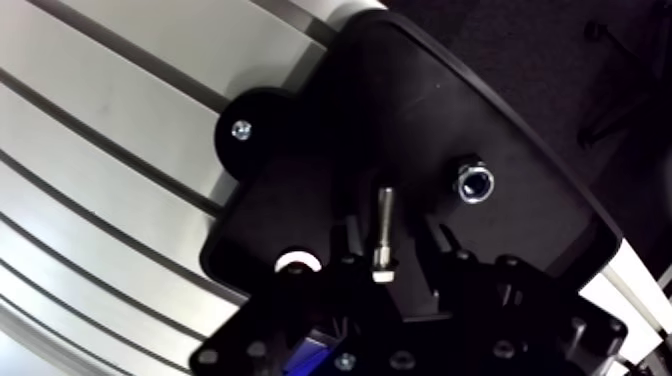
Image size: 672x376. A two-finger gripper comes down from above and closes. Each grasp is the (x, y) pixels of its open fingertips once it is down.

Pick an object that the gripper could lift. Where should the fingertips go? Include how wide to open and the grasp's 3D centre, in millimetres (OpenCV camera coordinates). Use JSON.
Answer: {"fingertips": [[433, 198], [501, 149]], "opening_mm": 40, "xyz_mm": [68, -8, 169]}

